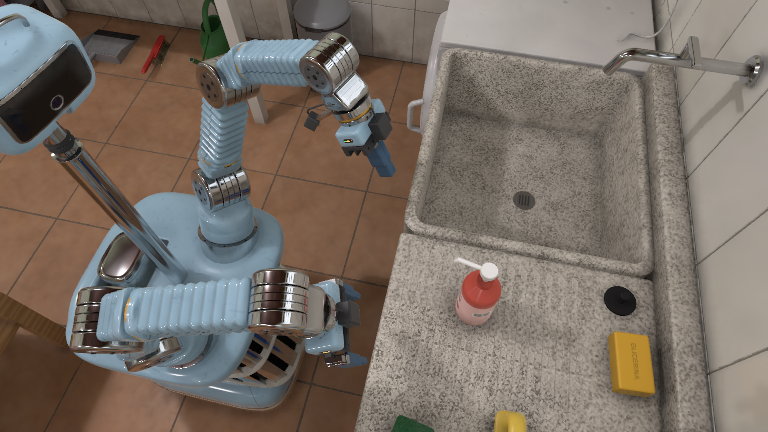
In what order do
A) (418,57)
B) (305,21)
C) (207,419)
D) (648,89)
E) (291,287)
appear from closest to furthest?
(291,287), (648,89), (207,419), (305,21), (418,57)

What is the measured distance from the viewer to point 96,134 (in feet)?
7.324

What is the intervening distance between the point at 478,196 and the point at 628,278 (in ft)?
1.490

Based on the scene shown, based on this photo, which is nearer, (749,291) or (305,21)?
(749,291)

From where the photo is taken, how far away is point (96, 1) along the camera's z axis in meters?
2.582

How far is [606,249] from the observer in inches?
46.39

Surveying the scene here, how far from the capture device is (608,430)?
2.658 ft

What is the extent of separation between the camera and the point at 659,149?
3.432 ft

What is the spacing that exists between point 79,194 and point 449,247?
1.782 metres

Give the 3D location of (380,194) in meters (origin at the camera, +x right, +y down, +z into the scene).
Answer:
(-0.015, -0.090, 2.065)

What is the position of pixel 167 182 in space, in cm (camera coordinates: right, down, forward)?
(-92.1, -14.2, 209.7)

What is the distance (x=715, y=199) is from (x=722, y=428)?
0.387 metres

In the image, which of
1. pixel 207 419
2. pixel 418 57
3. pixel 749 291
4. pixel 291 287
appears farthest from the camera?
pixel 418 57

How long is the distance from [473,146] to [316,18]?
1.063 meters

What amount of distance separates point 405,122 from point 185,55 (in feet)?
3.904

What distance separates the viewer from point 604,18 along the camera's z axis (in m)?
1.337

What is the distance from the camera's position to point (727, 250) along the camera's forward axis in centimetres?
82.1

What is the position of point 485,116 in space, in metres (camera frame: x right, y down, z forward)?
(0.294, -0.288, 1.427)

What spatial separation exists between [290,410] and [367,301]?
45.3 centimetres

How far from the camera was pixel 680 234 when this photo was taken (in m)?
0.940

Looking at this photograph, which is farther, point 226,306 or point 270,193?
point 270,193

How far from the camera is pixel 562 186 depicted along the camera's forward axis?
4.338 ft
